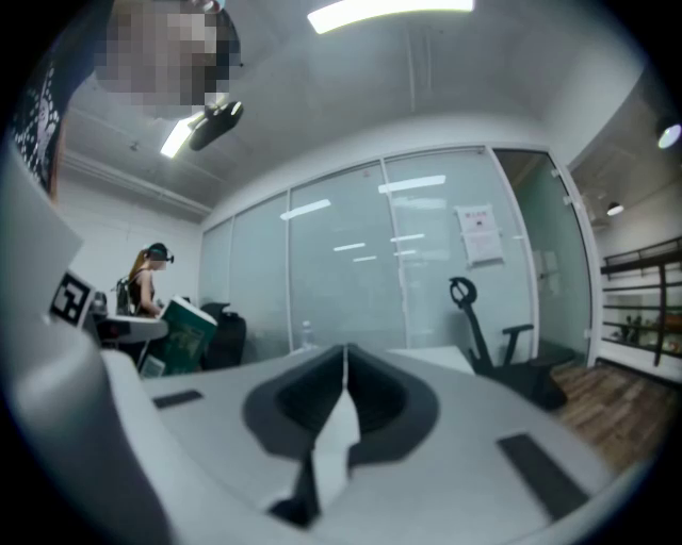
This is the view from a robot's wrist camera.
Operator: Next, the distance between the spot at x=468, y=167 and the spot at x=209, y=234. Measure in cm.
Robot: ~377.9 cm
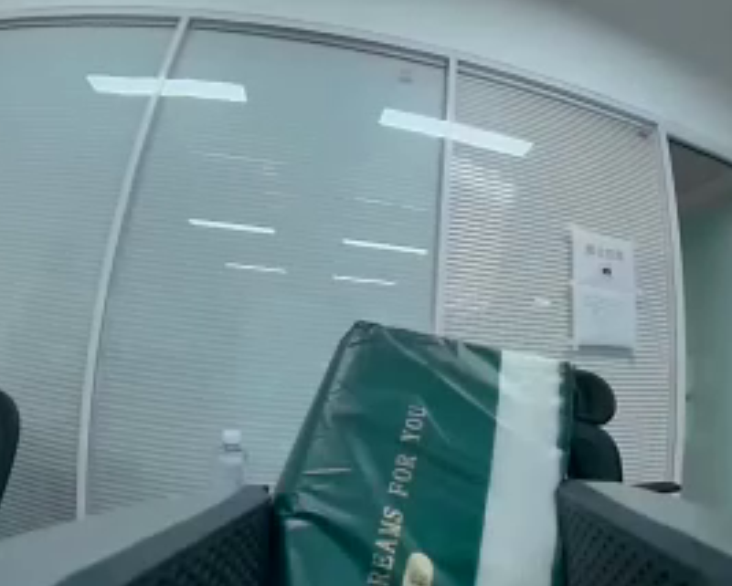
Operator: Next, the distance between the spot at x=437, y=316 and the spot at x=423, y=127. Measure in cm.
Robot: ~71.2 cm
